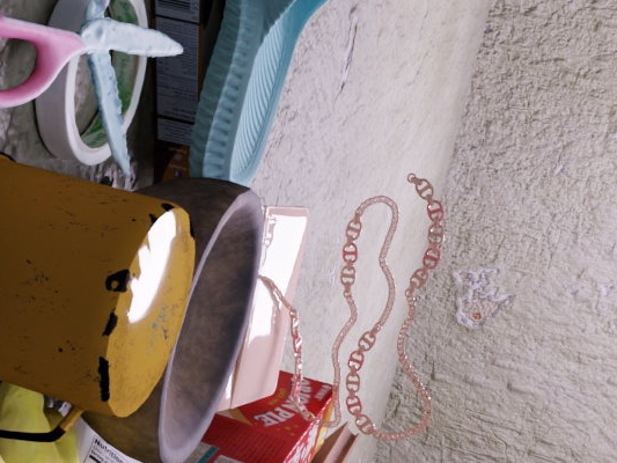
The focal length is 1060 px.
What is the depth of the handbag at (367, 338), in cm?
76.1
